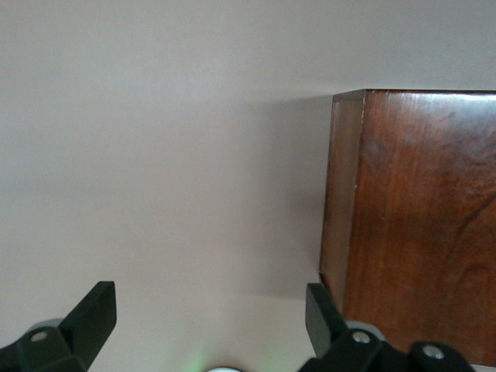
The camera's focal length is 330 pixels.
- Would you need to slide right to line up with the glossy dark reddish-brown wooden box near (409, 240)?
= yes
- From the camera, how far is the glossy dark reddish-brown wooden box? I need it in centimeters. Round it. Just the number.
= 39
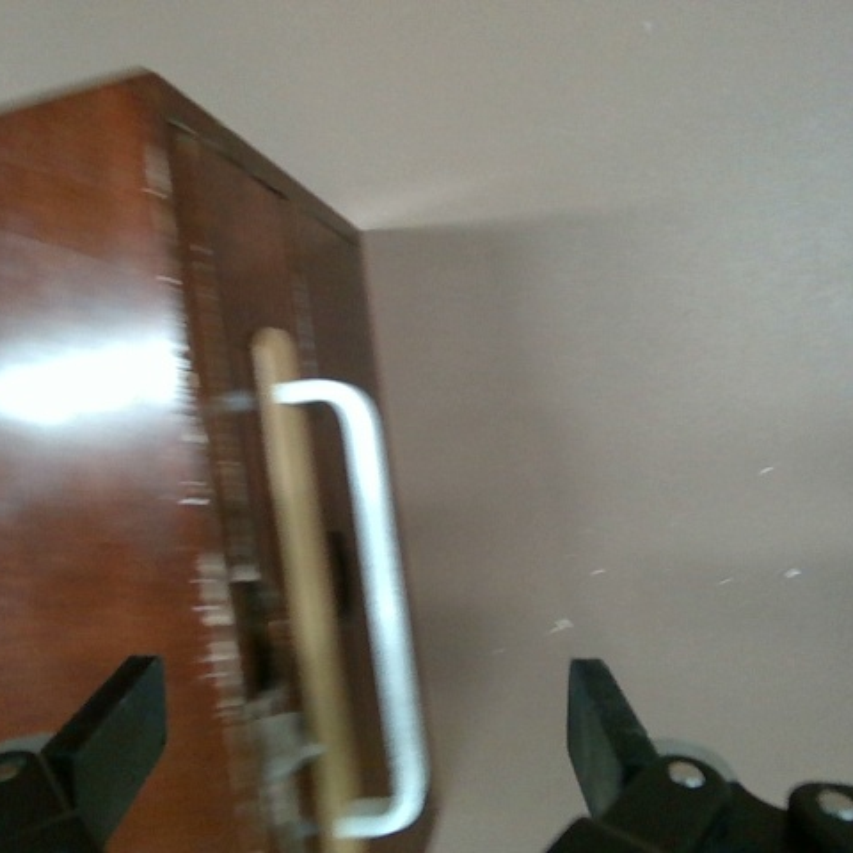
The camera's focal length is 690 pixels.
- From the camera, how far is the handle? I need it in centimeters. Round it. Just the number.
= 24
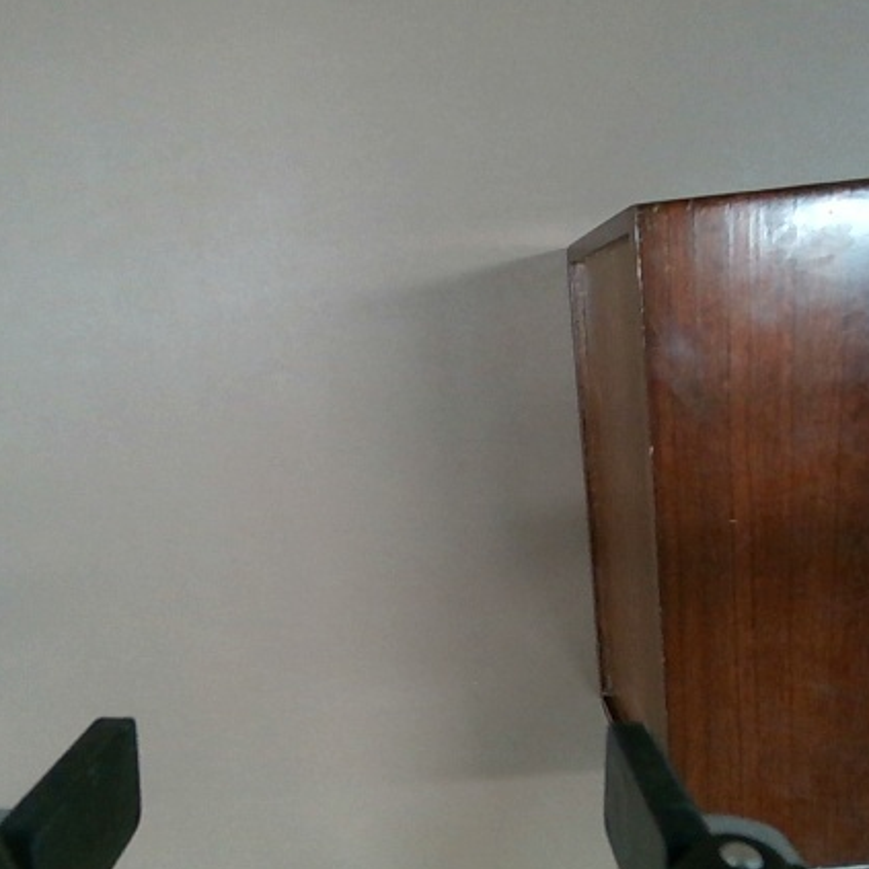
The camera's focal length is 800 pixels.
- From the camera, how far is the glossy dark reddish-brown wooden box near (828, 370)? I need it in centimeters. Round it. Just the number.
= 37
